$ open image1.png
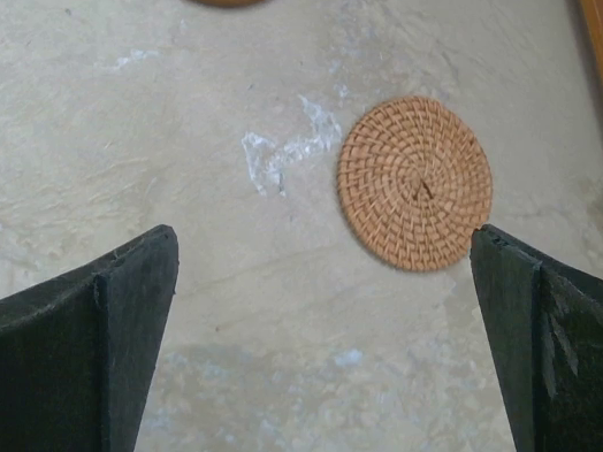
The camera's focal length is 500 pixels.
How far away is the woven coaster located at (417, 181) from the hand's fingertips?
144 mm

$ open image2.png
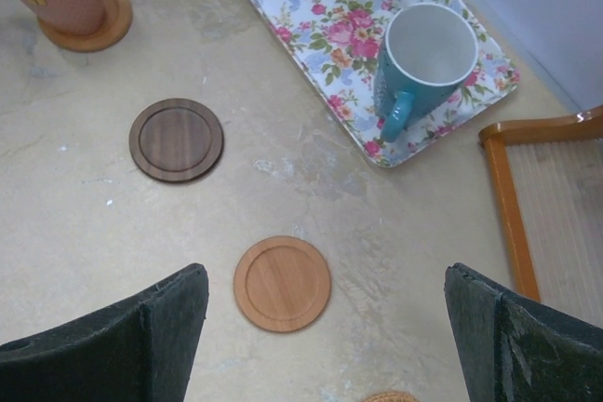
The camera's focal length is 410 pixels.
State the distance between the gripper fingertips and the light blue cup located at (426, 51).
308 mm

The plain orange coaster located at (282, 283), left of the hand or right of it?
Left

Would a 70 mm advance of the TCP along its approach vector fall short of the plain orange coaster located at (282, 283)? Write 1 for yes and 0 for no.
1

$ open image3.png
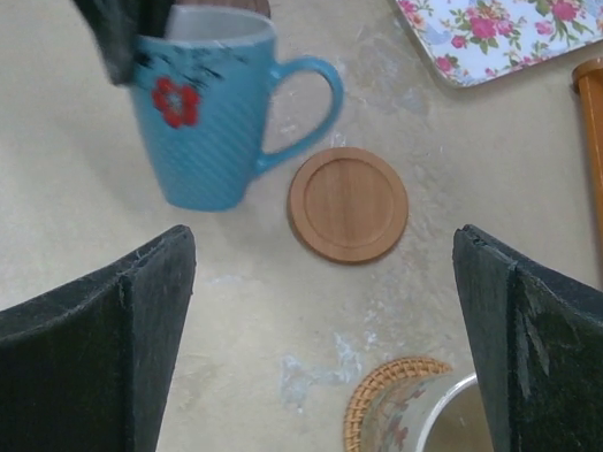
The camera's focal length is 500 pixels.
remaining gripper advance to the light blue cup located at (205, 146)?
96 mm

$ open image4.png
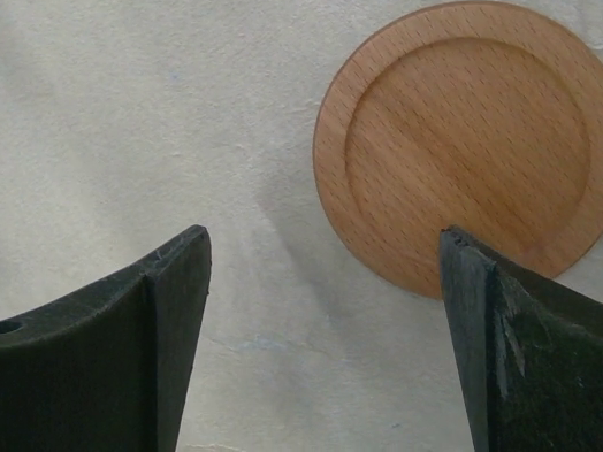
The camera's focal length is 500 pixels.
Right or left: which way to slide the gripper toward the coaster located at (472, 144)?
Right

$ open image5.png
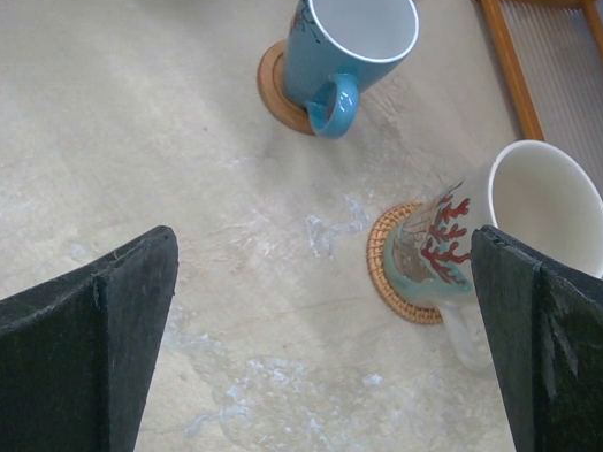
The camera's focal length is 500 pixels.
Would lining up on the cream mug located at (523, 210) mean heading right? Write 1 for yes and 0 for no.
1

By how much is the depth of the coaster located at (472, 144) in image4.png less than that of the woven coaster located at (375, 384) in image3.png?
188 mm

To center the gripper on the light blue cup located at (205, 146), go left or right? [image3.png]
Left

